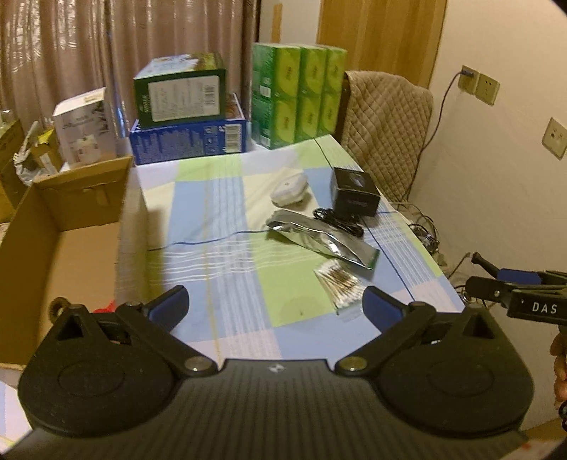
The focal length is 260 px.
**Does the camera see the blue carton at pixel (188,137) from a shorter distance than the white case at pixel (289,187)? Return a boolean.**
false

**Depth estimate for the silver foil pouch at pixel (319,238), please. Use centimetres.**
39.7 centimetres

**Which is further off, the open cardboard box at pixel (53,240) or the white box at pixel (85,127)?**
the white box

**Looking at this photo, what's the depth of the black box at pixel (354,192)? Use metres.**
0.434 metres

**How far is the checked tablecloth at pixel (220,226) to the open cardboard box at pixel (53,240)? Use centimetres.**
33.4 centimetres

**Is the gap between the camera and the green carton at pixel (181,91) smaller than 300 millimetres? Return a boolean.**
false

